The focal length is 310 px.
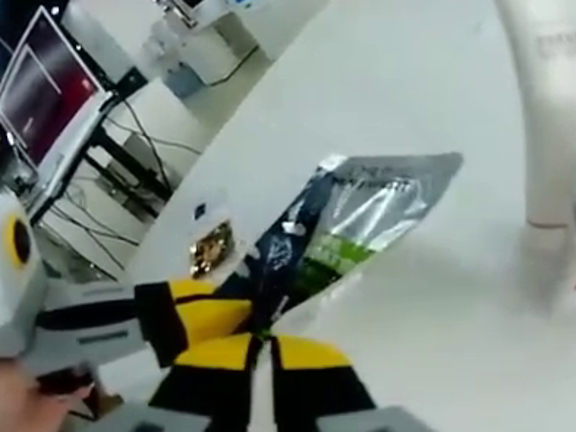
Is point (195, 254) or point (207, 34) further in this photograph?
point (207, 34)

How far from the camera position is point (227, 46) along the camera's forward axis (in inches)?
134.60

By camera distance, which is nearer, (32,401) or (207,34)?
(32,401)

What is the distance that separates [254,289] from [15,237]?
0.135m

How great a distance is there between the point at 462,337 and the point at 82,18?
512.8cm

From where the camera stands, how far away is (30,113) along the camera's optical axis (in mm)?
478

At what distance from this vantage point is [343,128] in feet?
1.138

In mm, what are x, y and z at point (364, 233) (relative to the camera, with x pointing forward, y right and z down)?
(162, 41, 10)

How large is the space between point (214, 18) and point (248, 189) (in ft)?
10.712

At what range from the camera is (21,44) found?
0.371 metres

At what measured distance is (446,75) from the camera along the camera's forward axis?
301 millimetres

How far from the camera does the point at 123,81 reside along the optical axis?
395.9cm

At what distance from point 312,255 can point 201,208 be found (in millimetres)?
273

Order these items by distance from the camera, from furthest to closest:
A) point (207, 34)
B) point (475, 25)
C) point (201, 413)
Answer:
point (207, 34) → point (475, 25) → point (201, 413)

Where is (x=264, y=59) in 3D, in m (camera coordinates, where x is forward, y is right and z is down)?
(3.170, -0.238, -1.784)

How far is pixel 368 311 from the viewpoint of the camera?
204mm

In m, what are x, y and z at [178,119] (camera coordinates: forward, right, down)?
(1.988, -0.767, -0.681)

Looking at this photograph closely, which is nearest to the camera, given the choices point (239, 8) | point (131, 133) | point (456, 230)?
point (456, 230)

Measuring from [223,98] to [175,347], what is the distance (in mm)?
3282

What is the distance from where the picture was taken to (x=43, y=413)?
0.362ft

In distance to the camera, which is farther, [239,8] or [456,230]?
[239,8]

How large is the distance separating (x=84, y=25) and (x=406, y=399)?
5197 mm

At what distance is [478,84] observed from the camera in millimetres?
265
